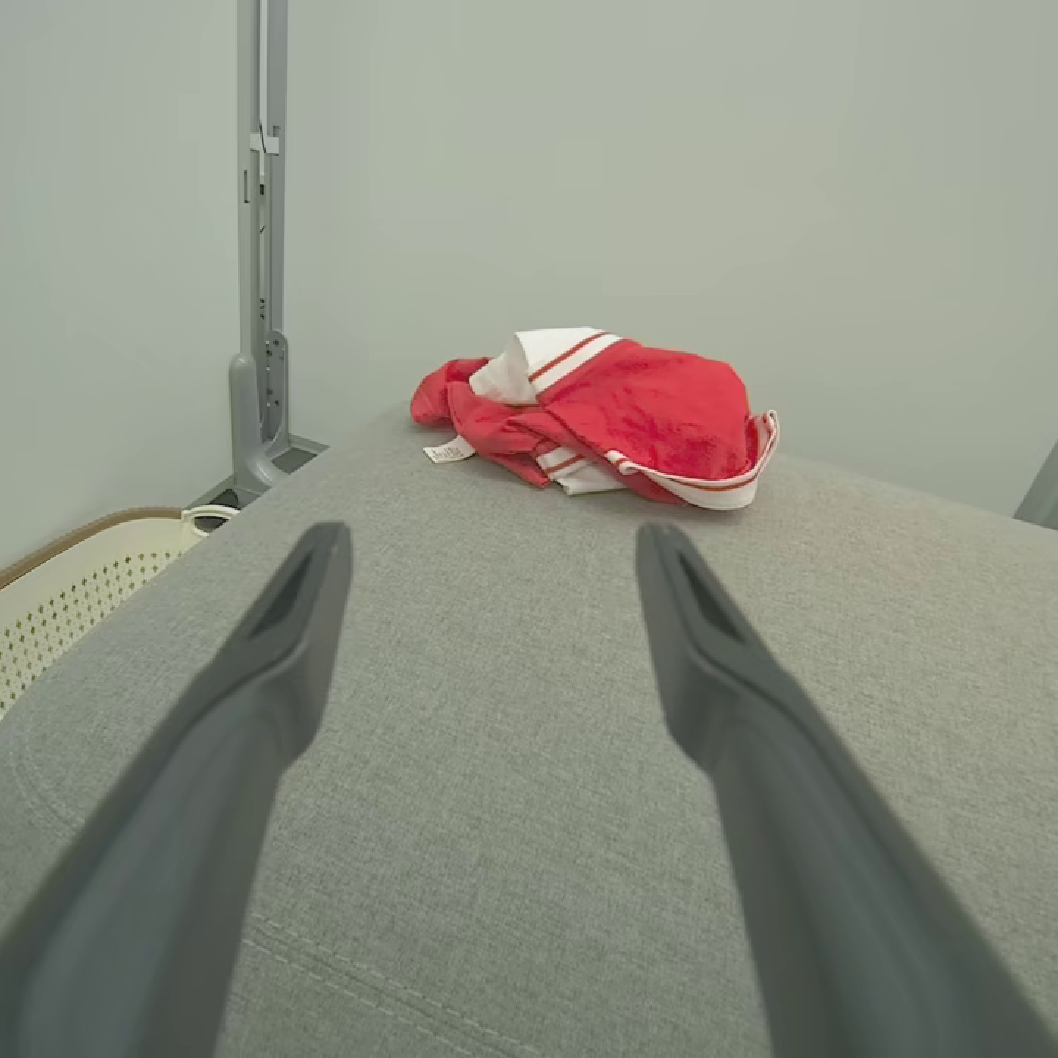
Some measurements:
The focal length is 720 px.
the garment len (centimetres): 23.7
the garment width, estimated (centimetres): 10.2
